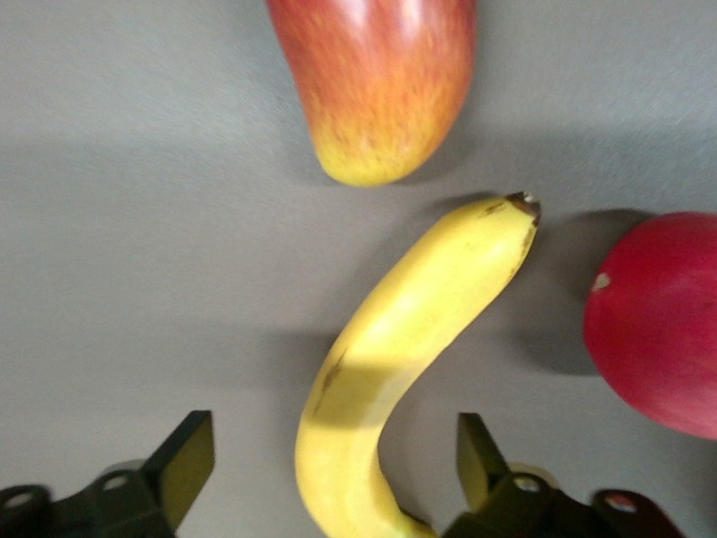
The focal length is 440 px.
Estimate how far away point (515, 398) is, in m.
0.210
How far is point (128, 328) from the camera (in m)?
0.223
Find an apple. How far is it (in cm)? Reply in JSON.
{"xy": [382, 67], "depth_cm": 12.7}
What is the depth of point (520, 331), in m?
0.200
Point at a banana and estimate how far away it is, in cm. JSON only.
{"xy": [466, 258], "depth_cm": 15.9}
